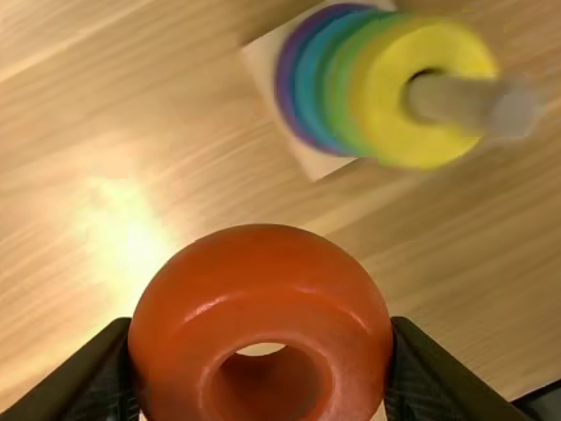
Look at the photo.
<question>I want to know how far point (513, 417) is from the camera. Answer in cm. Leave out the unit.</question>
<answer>6.4</answer>
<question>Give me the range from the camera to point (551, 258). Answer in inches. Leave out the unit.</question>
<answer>13.6</answer>
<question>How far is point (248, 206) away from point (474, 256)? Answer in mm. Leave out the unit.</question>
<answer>150</answer>
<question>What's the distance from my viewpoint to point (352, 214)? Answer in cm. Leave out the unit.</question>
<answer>31.9</answer>
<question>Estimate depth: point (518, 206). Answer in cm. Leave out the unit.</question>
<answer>33.0</answer>
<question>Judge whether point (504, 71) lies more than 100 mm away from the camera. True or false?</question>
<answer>true</answer>
